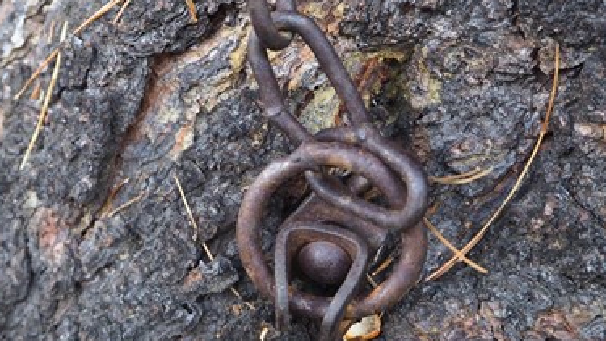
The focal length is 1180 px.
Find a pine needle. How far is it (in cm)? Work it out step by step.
Pixel: (514, 186)
Edges: (437, 278), (558, 47)
Apparent span = √((558 - 437)² + (278 - 47)²) = 261 px
True span ≈ 8.8 cm
Distance = focal length · true span / apparent span = 1180 · 8.8 / 261 = 39.8 cm
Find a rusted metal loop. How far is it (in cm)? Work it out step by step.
Pixel: (299, 298)
Edges: (252, 185), (399, 298)
Apparent span = √((399 - 252)² + (298 - 185)²) = 185 px
True span ≈ 6.3 cm
Distance = focal length · true span / apparent span = 1180 · 6.3 / 185 = 40.2 cm
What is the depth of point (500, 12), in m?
0.39
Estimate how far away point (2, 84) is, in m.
0.50
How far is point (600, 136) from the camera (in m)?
0.39
